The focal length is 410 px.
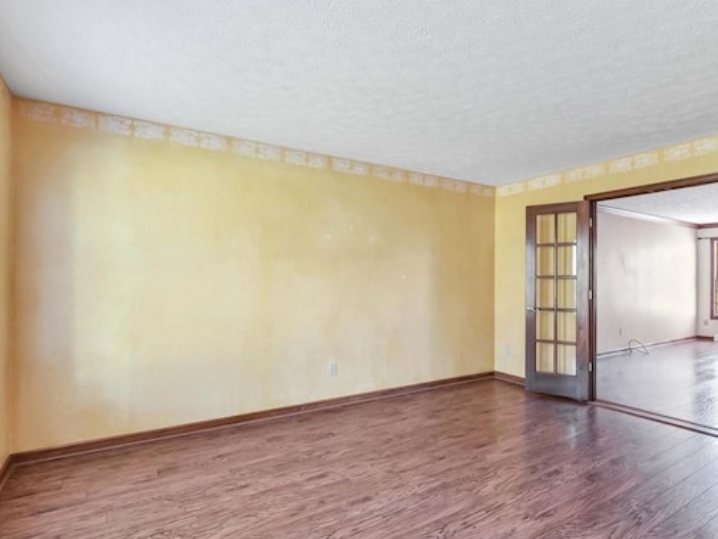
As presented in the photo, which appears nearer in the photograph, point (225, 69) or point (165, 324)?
point (225, 69)

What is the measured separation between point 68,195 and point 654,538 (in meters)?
4.17

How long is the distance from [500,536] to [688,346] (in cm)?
802

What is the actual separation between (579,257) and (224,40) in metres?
3.84

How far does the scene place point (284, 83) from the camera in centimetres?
264

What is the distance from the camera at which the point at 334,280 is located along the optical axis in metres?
4.18

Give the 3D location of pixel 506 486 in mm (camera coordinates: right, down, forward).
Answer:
(925, 1354, 2502)

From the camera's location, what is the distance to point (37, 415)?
296cm

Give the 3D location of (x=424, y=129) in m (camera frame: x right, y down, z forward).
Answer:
(0.55, -1.16, 3.40)

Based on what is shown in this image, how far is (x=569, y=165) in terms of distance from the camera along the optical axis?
4.30m

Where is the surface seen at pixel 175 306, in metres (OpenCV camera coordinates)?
(-1.48, 0.30, 3.41)

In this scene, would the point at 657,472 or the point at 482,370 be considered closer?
the point at 657,472

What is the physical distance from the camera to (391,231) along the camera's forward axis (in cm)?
458

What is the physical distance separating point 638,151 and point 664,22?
7.29 feet

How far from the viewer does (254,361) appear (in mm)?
3740

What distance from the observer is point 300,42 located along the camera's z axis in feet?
7.11

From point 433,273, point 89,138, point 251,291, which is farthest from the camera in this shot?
point 433,273

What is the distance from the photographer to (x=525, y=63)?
230 cm

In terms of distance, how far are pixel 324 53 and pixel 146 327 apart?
2.43 m

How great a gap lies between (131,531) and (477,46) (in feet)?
10.2

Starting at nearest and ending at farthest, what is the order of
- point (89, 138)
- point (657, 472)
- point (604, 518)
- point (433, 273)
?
point (604, 518) < point (657, 472) < point (89, 138) < point (433, 273)

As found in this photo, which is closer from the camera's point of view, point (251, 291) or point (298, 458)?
point (298, 458)

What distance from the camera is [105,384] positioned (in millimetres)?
3150
